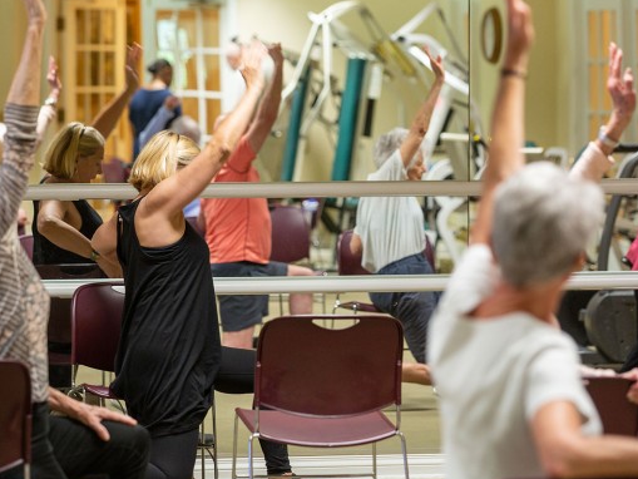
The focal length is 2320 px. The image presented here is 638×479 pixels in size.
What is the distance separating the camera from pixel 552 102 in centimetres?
1635

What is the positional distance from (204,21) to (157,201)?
31.4ft

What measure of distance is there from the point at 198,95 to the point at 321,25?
171 centimetres

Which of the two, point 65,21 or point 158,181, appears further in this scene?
point 65,21

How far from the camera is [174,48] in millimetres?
15570

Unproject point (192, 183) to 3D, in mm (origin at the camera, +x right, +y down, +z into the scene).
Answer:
(-339, -149, 6217)

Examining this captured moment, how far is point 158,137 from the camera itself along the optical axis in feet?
22.8

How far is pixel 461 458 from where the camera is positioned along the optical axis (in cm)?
370

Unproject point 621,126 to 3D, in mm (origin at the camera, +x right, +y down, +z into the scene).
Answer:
(692, -260, 5309)

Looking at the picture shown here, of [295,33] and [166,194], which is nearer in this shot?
[166,194]

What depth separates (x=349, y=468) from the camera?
902cm

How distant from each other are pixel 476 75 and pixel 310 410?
9305 millimetres

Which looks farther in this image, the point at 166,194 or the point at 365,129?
the point at 365,129

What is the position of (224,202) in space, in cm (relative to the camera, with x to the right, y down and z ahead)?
(-45, -18, 1112)

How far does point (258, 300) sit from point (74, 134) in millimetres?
2343

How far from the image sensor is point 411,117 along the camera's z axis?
56.0 ft

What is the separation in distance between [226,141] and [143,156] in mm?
716

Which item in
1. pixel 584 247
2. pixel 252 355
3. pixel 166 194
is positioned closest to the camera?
pixel 584 247

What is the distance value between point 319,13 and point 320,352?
930 centimetres

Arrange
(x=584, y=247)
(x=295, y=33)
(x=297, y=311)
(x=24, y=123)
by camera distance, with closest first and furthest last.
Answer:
(x=584, y=247)
(x=24, y=123)
(x=297, y=311)
(x=295, y=33)

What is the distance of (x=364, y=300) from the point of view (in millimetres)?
10251

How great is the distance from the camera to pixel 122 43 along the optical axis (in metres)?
13.8

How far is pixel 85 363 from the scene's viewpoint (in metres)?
7.72
